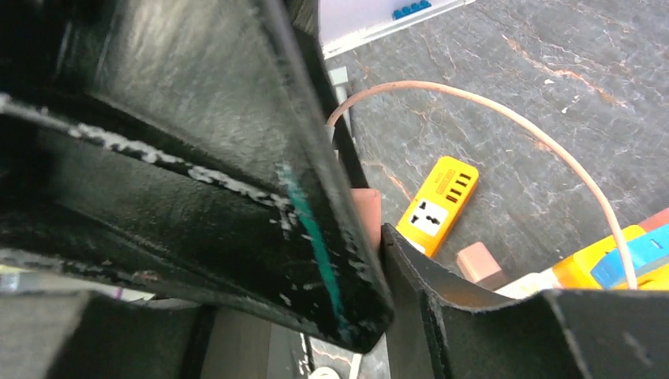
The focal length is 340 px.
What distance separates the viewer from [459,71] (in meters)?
0.482

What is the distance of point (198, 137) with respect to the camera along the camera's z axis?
0.059 metres

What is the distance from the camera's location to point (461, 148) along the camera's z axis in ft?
1.429

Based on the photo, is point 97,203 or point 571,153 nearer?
point 97,203

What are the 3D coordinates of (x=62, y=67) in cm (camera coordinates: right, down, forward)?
(-4.3, -2.0, 5.4)

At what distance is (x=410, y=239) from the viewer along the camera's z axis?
379mm

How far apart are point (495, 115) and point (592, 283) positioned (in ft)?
0.802

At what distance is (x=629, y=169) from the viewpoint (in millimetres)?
374

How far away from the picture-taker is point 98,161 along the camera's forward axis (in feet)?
0.191

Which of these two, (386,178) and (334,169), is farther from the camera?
(386,178)

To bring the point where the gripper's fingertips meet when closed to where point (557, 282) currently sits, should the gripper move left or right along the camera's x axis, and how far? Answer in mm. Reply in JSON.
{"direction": "right", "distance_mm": 218}

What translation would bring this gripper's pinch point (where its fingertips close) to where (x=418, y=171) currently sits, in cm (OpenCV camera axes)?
(11.2, -4.1, 29.0)

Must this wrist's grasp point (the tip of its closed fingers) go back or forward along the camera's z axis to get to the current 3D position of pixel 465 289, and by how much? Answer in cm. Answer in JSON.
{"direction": "back", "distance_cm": 6.8}

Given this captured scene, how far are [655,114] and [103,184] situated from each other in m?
0.534

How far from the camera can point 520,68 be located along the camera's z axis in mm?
458

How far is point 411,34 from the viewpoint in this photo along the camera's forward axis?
0.530 m

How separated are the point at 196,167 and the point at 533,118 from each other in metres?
0.467

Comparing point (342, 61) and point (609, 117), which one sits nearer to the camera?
point (609, 117)

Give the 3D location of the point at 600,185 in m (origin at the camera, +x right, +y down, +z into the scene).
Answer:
(0.298, -0.005, 0.376)

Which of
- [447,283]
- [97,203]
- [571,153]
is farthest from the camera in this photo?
[571,153]

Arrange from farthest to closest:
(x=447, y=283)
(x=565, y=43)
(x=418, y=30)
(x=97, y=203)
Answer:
(x=418, y=30) > (x=565, y=43) > (x=447, y=283) > (x=97, y=203)

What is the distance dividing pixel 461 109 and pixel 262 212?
1.475 feet

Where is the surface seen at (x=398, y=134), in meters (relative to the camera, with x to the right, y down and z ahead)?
(0.090, -0.077, 0.469)

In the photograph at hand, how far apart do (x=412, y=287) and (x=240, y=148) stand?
5.9cm

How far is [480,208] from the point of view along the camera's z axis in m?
0.401

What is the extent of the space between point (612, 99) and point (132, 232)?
523 mm

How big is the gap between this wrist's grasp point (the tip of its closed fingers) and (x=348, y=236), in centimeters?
8.2
